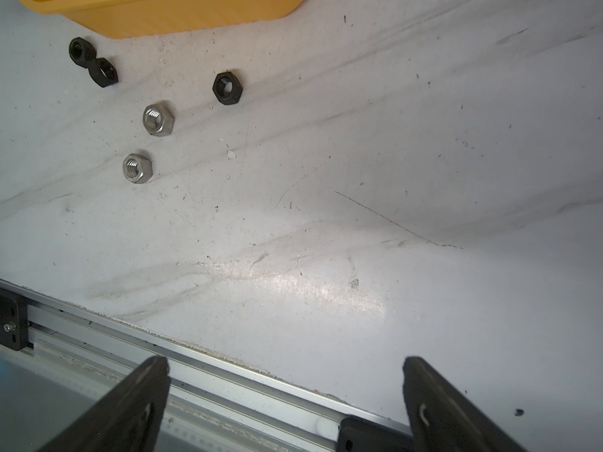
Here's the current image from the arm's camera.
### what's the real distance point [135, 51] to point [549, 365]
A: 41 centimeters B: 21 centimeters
A

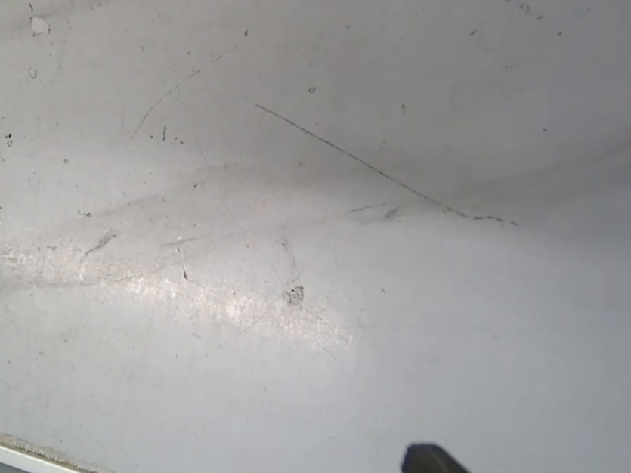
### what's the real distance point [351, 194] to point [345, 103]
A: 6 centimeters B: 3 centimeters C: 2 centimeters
B

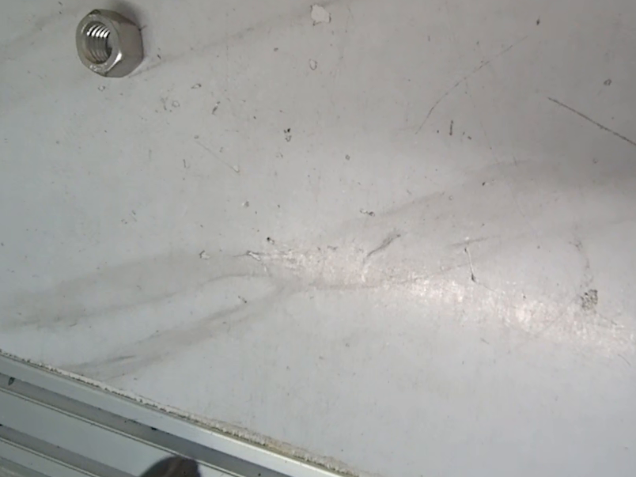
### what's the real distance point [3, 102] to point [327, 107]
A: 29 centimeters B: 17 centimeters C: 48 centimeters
B

